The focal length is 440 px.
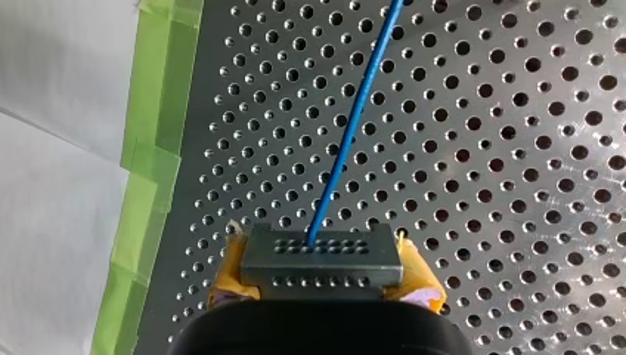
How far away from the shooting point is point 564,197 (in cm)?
26.3

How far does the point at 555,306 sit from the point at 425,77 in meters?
0.16

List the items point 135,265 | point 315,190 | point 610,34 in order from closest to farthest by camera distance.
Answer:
1. point 610,34
2. point 315,190
3. point 135,265

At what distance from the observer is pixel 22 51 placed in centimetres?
36.6

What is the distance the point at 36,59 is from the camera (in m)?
0.36

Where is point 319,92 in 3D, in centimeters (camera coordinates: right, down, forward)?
(0.3, -6.5, 29.5)

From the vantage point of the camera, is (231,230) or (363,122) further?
(231,230)

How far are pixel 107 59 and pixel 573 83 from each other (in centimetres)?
31.9

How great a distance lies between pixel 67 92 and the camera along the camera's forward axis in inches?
14.11

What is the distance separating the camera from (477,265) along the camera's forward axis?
0.28m

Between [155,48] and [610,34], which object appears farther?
[155,48]

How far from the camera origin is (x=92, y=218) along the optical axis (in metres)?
0.38

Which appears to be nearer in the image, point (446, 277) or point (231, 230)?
point (446, 277)

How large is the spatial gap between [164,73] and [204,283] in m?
0.16

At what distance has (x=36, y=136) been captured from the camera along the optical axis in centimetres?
37.8

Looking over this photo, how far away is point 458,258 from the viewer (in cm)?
28.9

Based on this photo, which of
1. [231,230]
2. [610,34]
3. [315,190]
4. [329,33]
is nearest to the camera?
[610,34]

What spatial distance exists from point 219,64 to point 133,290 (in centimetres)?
20.2

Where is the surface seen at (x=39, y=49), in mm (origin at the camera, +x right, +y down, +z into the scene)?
(-223, -113, 360)

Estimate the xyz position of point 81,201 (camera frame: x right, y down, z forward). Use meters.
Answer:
(-0.197, 0.010, 0.378)

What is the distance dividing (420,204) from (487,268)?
0.190 feet

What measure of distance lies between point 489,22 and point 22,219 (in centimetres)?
41.7

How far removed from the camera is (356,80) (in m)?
0.29
